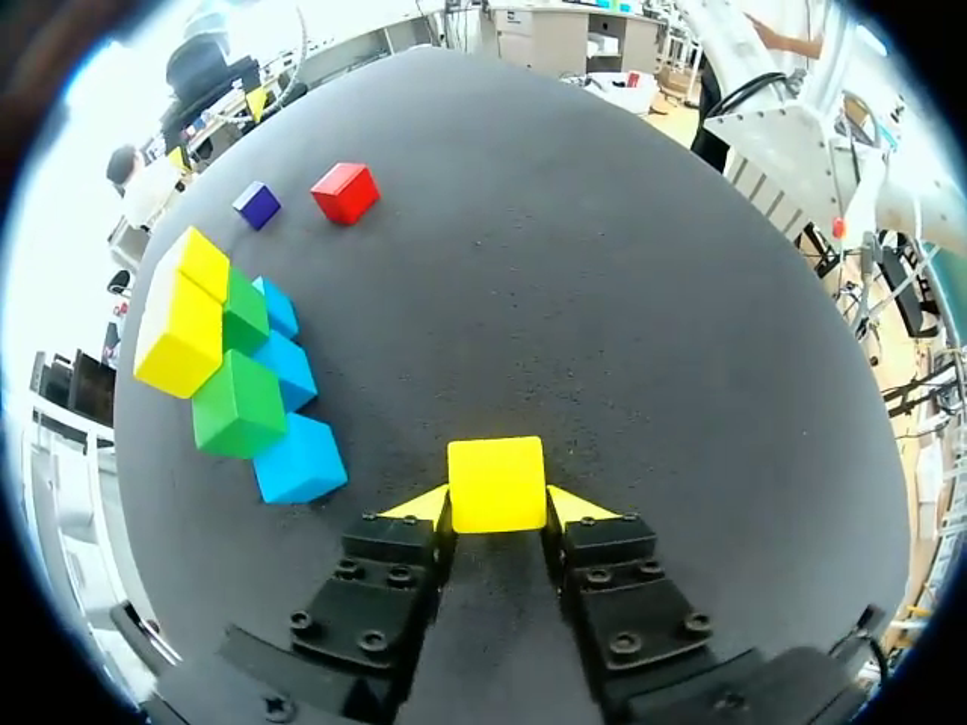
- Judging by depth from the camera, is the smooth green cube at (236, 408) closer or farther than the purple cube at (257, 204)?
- closer
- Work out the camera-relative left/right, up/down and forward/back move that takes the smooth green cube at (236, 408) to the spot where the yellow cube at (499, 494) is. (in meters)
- right 0.089 meters; down 0.026 meters; forward 0.013 meters
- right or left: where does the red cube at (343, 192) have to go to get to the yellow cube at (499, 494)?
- right
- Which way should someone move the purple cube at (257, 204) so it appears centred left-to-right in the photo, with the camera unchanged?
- right
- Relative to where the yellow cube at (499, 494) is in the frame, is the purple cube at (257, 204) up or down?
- up
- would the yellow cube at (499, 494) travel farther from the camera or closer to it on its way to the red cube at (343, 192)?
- farther
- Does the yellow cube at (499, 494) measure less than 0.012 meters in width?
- no
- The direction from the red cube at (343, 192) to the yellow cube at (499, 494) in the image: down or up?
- down
